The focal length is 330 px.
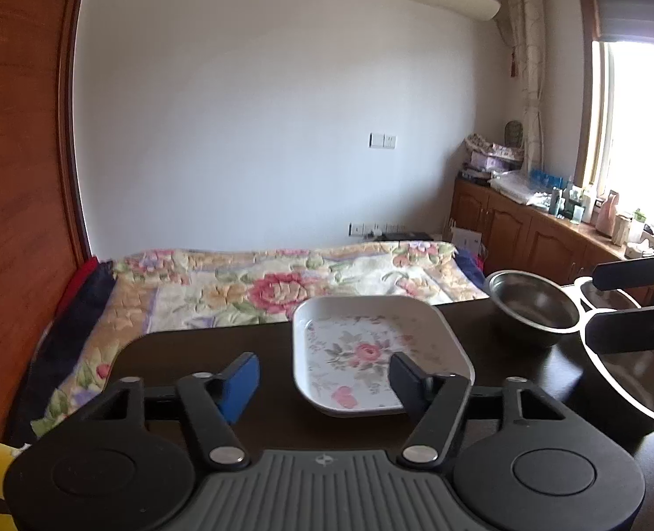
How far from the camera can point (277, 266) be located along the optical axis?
1.189 m

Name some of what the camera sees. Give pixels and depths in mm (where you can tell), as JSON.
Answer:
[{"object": "white square plate", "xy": [367, 352], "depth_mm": 280}, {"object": "floral quilt", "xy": [279, 278], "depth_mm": 1119}, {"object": "bigger steel bowl", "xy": [630, 374]}, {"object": "dark table", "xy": [182, 357], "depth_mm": 263}]

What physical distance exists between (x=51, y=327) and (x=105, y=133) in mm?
1382

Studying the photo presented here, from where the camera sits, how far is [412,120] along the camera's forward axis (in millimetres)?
1858

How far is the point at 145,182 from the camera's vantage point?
1.668m

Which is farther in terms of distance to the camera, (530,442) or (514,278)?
(514,278)

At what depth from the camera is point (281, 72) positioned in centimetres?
158.8

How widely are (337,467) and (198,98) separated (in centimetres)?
191.4

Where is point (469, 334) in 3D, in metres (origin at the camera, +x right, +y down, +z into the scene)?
(0.147, 0.070, 0.310)

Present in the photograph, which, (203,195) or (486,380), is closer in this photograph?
(486,380)

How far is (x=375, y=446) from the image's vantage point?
19.6 cm

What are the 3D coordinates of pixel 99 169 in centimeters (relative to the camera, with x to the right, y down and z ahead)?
(-134.5, -59.5, 154.4)

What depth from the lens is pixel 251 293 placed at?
3.344 feet

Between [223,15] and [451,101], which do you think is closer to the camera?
[223,15]

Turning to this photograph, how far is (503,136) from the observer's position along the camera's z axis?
199.2 centimetres

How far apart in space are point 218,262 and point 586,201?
1847 mm

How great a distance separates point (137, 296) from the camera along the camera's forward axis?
87.5cm

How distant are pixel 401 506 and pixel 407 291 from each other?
107.6cm
